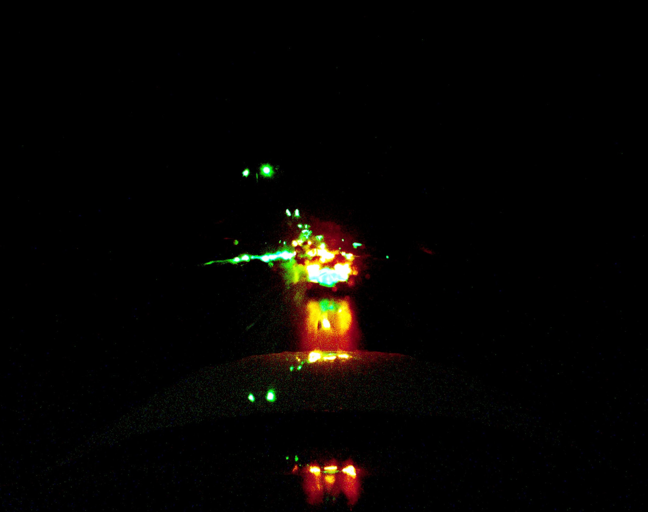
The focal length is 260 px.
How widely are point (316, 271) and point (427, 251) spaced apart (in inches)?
756

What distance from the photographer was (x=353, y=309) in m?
6.79

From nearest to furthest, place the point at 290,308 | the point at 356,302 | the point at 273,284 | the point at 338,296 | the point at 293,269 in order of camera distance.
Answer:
the point at 290,308, the point at 356,302, the point at 338,296, the point at 273,284, the point at 293,269

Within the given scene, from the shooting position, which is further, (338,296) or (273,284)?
(273,284)

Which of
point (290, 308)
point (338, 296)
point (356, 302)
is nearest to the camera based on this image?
point (290, 308)

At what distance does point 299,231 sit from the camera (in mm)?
57739

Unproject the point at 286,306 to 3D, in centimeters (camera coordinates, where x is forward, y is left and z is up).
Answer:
(736, 106, -139)

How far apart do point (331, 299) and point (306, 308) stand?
1.48 metres

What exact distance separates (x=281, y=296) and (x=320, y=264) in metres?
1.94

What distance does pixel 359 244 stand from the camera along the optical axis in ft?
180

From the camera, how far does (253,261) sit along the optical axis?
24.0m

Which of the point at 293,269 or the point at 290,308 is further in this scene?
the point at 293,269

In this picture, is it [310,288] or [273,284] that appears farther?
[273,284]

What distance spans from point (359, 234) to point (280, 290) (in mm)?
45427

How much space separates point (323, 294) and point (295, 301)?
66.5 inches

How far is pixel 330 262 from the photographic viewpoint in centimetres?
998

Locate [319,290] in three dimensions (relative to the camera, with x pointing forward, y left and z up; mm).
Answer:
(10011, 162, -1302)

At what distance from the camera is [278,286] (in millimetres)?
11459

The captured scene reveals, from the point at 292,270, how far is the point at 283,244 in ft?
20.0

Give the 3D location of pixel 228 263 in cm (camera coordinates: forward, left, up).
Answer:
(1852, 674, -54)

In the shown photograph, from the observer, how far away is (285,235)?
57534mm

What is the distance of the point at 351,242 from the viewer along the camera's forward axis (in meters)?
54.7

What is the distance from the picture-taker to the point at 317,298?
335 inches
